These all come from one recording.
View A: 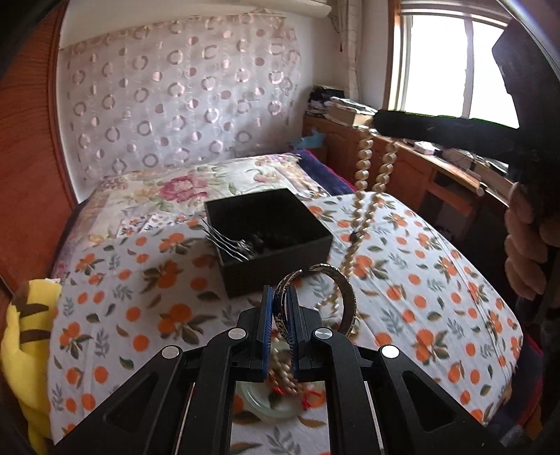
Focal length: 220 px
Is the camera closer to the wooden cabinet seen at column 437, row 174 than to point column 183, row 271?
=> No.
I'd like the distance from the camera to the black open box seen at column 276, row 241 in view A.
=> 0.287 m.
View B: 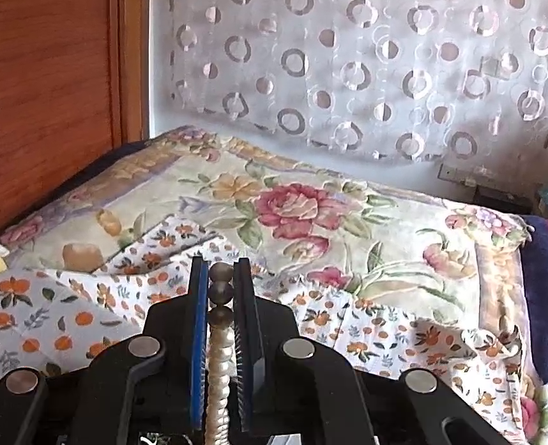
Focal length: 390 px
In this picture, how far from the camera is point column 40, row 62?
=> 0.867 m.
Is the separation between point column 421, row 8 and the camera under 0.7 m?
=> No.
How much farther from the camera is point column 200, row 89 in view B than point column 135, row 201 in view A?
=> 1.254 m.
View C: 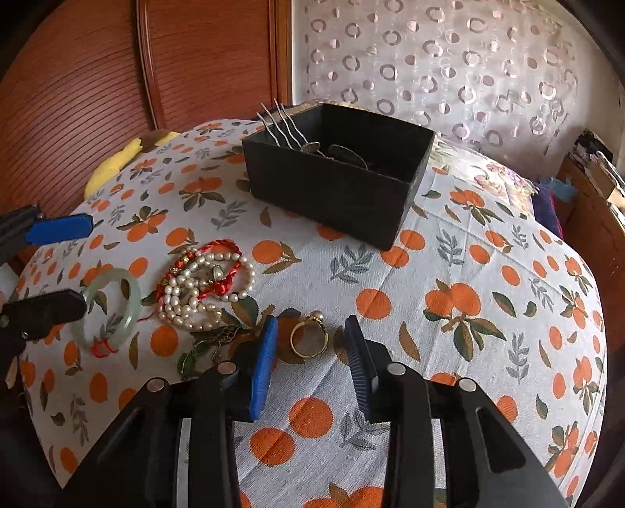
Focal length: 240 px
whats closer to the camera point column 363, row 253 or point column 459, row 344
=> Point column 459, row 344.
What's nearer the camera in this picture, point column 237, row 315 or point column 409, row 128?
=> Point column 237, row 315.
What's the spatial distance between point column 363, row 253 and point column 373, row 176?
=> 0.056 m.
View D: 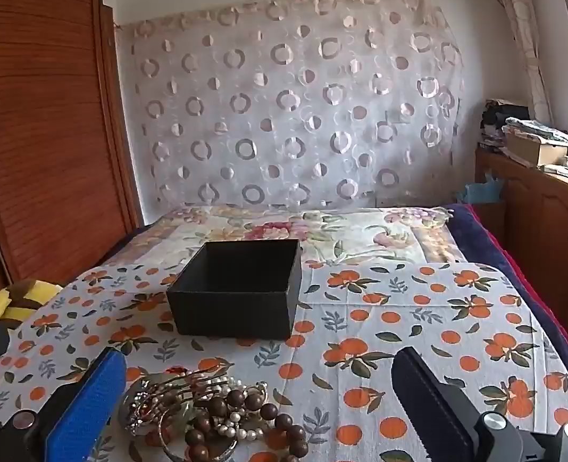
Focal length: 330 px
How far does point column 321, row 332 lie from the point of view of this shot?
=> 0.322 m.
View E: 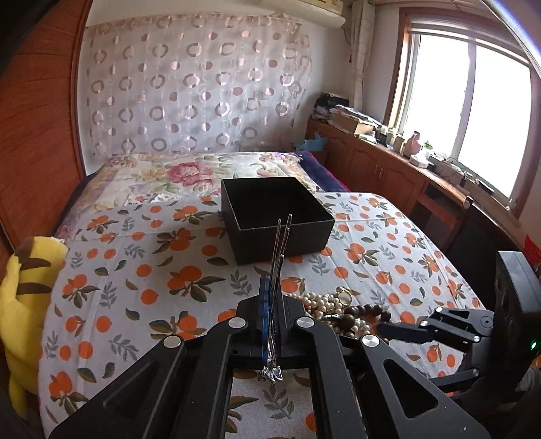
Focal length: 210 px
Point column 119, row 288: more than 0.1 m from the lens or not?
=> Yes.
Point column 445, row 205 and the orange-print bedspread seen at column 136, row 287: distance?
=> 1.459 m.
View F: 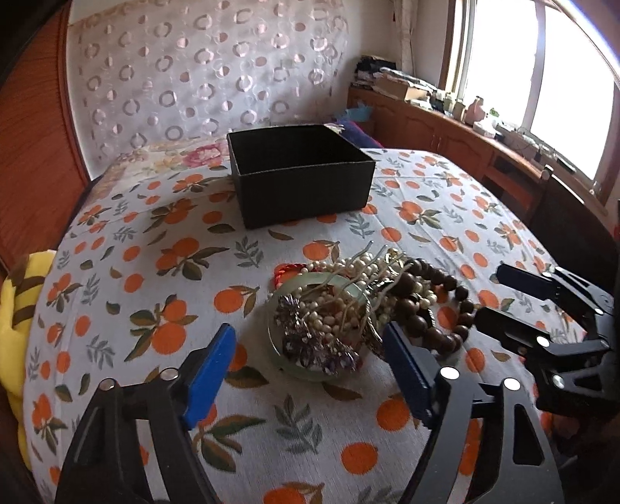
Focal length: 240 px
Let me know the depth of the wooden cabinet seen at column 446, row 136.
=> 1.131 m.
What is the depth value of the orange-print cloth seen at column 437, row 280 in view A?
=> 0.260 m.
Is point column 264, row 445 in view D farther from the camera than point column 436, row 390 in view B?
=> Yes.
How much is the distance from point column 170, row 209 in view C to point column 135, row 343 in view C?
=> 0.132 m.
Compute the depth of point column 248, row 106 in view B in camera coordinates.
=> 2.113 m.
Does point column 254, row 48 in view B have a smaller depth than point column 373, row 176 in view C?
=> No.
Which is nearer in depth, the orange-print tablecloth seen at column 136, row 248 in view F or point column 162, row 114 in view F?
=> The orange-print tablecloth seen at column 136, row 248 in view F.
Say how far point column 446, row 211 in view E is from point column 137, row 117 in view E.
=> 2.549 m.
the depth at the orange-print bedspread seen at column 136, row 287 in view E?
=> 0.198 m.
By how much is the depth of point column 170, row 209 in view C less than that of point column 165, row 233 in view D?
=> 1.119 m.
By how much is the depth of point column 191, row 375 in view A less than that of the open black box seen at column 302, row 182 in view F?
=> 0.130 m.
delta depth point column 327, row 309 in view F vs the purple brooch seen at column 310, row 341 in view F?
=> 0.022 m.
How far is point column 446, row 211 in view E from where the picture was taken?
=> 0.918 m.
